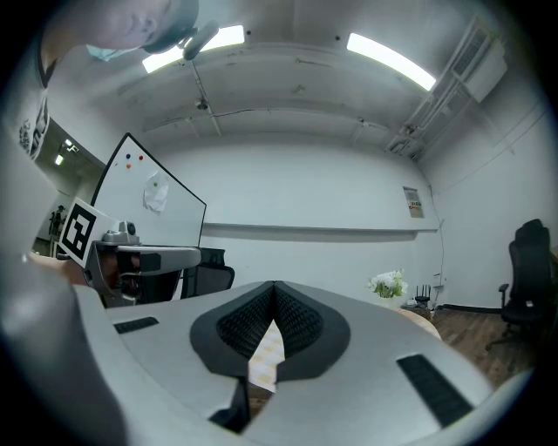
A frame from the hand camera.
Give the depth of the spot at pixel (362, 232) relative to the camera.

1.584 m

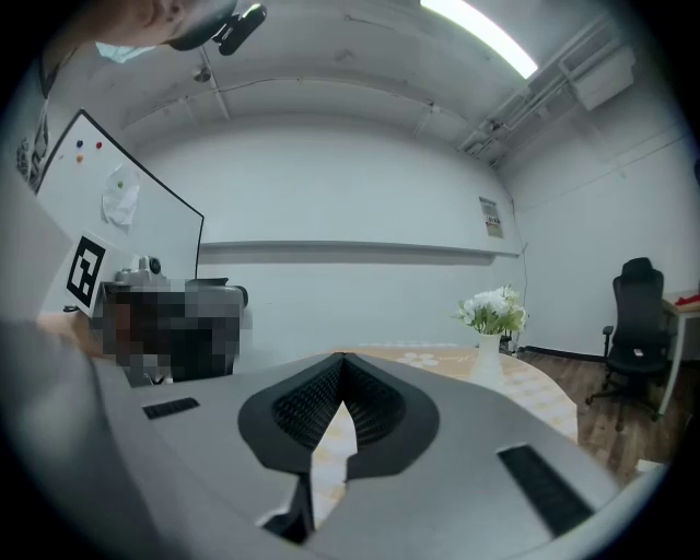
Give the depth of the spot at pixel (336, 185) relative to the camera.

1.347 m

